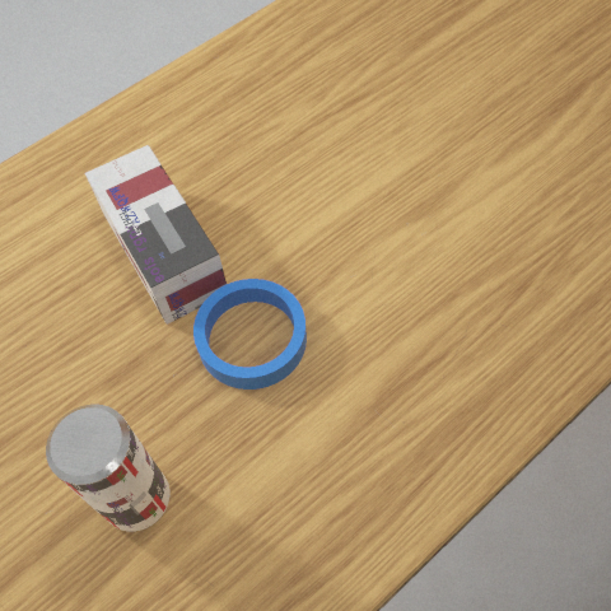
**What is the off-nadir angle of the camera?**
30 degrees

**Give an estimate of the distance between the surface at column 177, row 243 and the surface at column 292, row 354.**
13.4 centimetres

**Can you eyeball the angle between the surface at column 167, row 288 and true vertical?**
1 degree

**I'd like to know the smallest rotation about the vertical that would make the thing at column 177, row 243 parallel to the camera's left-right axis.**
59 degrees

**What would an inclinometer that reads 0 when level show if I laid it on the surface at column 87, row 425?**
0 degrees

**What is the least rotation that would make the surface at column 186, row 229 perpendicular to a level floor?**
90 degrees

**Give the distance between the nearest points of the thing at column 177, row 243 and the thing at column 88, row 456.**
12.8 centimetres

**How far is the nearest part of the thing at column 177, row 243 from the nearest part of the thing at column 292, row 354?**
0.5 centimetres

